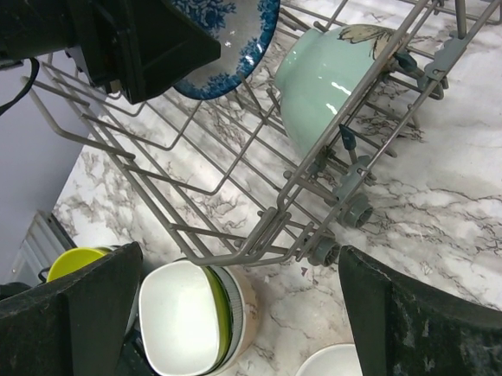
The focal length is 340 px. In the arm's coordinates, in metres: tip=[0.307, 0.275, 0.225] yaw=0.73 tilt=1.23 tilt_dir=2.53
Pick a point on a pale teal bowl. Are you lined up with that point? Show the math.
Pale teal bowl: pixel (324, 66)
Where the gripper would land if lowered vertically: (367, 283)
Gap right in the image: about 0.024 m, ignoring height (the point only appears left of the landing spot because of the viewpoint)
Gap up in the image: about 0.134 m
Image right, in the arm's axes = (cos(yaw), sin(yaw)) = (cos(0.73), sin(0.73)) = (0.745, 0.667)
Image up, in the arm's axes = (-sin(yaw), cos(yaw)) = (-0.667, 0.745)
Move = gap right * image right + gap up * image up = 0.024 * (0.745, 0.667) + 0.134 * (-0.667, 0.745) = (-0.071, 0.116) m
New position = tip + move = (0.307, 0.275) + (-0.071, 0.116) = (0.236, 0.391) m
Length of the move = sqrt((-0.071)^2 + 0.116^2) = 0.136 m
Lined up (within 0.02 m)? 0.136 >= 0.02, so no
